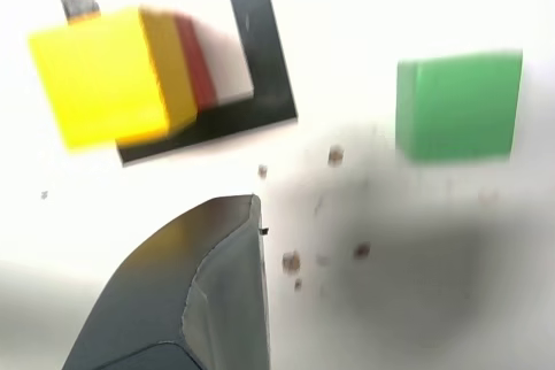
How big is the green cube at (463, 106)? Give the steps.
Real size ≈ 4.9 cm
Opposite edges: (397, 109), (516, 104)
Size in the image = √((516 − 397)² + (109 − 104)²) = 119 px
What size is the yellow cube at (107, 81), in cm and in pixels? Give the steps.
Real size ≈ 5.3 cm
Opposite edges: (49, 97), (184, 61)
Size in the image = √((184 − 49)² + (97 − 61)²) = 140 px
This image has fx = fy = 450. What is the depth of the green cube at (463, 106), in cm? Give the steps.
Distance from the camera = focal length × real size ÷ size in the image = 450 × 4.9 ÷ 119 = 18.5 cm
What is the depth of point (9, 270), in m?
0.280
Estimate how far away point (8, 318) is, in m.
0.296
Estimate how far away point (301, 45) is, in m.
0.211
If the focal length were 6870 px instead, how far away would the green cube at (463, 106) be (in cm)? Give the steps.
Distance from the camera = focal length × real size ÷ size in the image = 6870 × 4.9 ÷ 119 = 282.9 cm
